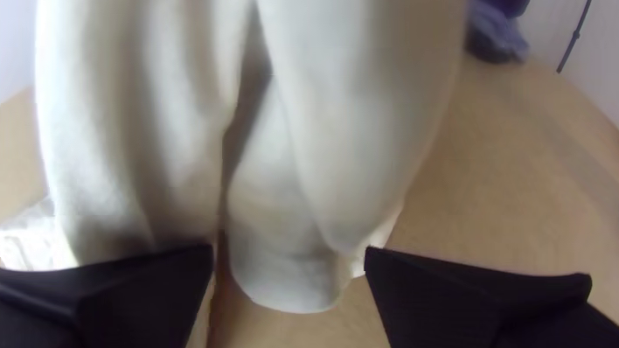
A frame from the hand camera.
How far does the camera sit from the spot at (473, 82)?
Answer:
11.8 inches.
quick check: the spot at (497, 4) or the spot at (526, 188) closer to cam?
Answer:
The spot at (526, 188).
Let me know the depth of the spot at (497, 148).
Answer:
9.2 inches.
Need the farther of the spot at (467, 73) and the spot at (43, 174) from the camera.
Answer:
The spot at (467, 73).
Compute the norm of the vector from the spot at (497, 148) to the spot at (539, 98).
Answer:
6.8 inches.
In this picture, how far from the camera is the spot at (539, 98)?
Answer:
12.0 inches.
